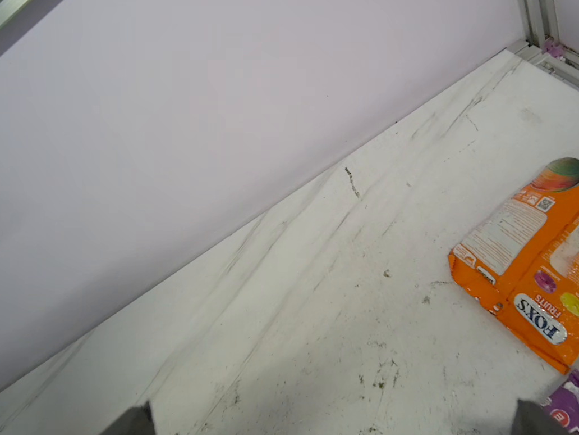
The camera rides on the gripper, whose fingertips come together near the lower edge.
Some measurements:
Laterally, the dark purple bar wrapper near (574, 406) lies away from the gripper tips by 168mm to the right.
The distance separating the orange packet from the fingertips is 275mm.
The fingertips would come level with the dark purple bar wrapper after a forward move of 105mm.
